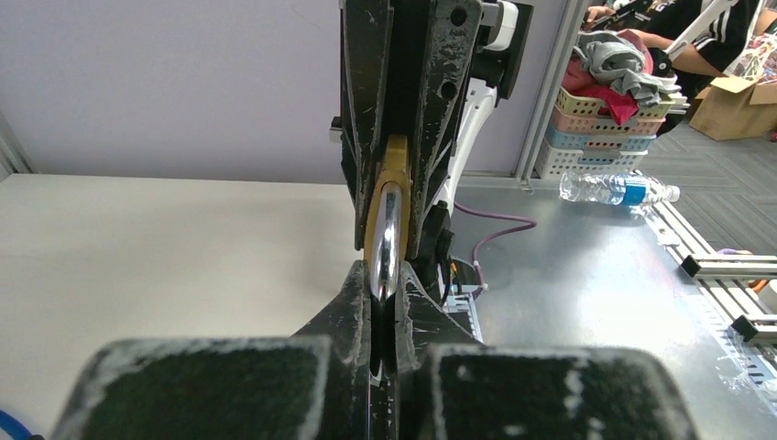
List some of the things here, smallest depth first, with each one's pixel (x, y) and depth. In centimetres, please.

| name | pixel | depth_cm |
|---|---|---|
| red cloth | [621, 108] | 69.8 |
| gray cloth | [611, 60] | 70.3 |
| plastic basket | [568, 104] | 71.7 |
| red cloth | [575, 78] | 73.3 |
| plastic basket | [563, 123] | 74.0 |
| clear plastic water bottle | [621, 189] | 75.8 |
| plastic basket | [623, 143] | 76.9 |
| plastic basket | [552, 162] | 79.4 |
| red cloth | [628, 35] | 80.4 |
| cardboard box | [732, 107] | 283.3 |

